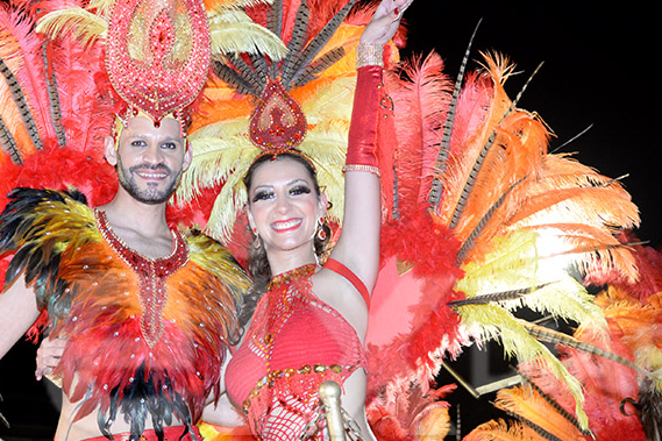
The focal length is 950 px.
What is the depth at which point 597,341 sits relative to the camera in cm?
567

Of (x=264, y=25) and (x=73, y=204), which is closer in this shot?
(x=73, y=204)

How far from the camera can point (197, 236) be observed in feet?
11.8

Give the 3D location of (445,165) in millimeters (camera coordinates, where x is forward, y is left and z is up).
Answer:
(3883, -464, 222)

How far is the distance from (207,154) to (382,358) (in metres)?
1.12

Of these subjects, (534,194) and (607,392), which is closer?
(534,194)

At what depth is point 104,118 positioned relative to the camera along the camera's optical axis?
388 centimetres

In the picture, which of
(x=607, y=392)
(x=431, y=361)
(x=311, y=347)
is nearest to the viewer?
(x=311, y=347)

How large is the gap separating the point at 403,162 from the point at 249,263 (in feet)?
2.62

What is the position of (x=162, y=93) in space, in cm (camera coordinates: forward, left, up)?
(338, 59, 44)

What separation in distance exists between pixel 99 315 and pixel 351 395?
851 millimetres

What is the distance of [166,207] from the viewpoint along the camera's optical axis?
12.6ft

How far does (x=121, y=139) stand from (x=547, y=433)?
382 cm

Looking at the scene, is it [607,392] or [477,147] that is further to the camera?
[607,392]

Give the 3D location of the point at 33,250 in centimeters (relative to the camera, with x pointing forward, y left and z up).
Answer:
(312, 96, -10)

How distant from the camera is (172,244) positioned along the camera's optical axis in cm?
342

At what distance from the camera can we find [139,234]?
133 inches

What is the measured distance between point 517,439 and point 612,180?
2.70 meters

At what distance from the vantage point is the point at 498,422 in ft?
21.4

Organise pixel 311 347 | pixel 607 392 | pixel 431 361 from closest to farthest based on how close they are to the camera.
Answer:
pixel 311 347 < pixel 431 361 < pixel 607 392

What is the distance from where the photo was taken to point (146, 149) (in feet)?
11.0

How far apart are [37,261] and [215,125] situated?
110 centimetres

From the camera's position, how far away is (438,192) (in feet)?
12.5
